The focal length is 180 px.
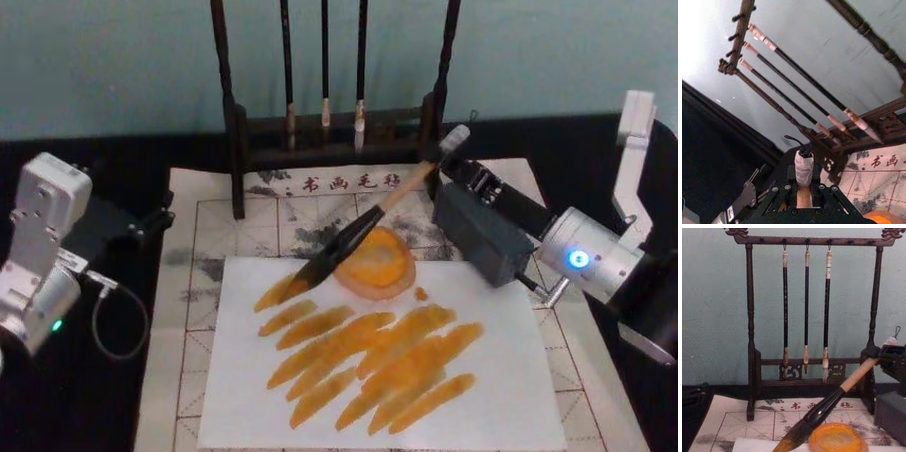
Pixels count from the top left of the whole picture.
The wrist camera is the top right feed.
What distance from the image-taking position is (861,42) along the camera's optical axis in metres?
0.323

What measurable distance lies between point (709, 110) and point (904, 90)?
96.2 centimetres

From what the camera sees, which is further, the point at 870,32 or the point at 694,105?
the point at 694,105

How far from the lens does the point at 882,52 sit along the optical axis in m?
0.193

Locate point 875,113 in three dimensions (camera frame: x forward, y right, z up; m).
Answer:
(0.263, 0.117, -0.002)

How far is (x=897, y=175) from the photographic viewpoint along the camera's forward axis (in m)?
0.287

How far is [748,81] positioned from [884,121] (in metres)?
0.265

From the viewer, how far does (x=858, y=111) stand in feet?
1.520

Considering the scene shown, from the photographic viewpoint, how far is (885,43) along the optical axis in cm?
19.0

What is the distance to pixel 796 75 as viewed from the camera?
0.483 m

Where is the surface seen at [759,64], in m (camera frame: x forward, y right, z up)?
(0.533, -0.099, 0.139)

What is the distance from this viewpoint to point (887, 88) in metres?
0.367

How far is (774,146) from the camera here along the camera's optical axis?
1.016m

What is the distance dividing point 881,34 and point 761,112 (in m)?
0.581

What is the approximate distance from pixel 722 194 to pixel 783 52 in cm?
87.5

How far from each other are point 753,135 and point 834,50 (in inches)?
29.17

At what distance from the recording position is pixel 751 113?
2.819 ft

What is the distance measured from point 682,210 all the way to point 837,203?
14.43 inches

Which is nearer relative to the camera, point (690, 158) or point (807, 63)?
point (807, 63)

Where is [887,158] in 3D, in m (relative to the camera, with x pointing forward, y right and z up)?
(0.330, 0.169, -0.083)

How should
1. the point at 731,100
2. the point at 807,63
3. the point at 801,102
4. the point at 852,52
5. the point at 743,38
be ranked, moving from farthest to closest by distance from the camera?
the point at 731,100, the point at 801,102, the point at 807,63, the point at 852,52, the point at 743,38

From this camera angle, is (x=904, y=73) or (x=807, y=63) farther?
(x=807, y=63)

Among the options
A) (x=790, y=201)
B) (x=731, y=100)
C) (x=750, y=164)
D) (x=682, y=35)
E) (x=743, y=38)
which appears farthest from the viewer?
(x=750, y=164)
